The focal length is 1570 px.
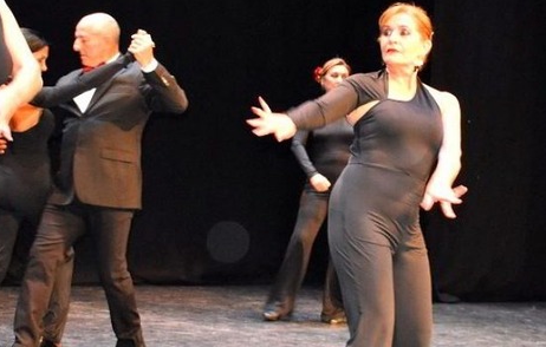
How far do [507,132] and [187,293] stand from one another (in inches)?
97.5

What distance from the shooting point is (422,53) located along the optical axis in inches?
201

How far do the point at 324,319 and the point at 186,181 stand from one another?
6.69ft

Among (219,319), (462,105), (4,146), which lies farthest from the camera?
(462,105)

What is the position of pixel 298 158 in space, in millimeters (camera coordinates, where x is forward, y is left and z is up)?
(9178, -148, 86)

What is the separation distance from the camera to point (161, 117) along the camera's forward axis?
1067cm

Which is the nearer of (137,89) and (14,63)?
(14,63)

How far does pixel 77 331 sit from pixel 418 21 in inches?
144

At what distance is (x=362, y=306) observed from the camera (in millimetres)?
4942

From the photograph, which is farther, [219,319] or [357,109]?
[219,319]

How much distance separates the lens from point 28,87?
4.15m

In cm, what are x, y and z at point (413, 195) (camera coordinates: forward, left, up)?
(504, -45, -7)

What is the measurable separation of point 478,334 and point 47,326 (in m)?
2.93

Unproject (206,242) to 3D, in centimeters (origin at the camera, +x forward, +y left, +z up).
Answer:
(1091, 46, -48)

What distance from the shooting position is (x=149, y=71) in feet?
20.8

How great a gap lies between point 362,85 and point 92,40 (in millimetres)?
2042

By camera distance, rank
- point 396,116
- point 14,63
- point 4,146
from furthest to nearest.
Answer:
point 4,146 → point 396,116 → point 14,63

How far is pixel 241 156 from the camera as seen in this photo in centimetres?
1107

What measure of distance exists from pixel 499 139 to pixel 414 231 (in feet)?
19.0

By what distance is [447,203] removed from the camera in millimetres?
4856

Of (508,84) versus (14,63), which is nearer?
(14,63)

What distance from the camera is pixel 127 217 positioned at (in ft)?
22.9

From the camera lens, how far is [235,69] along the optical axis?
429 inches
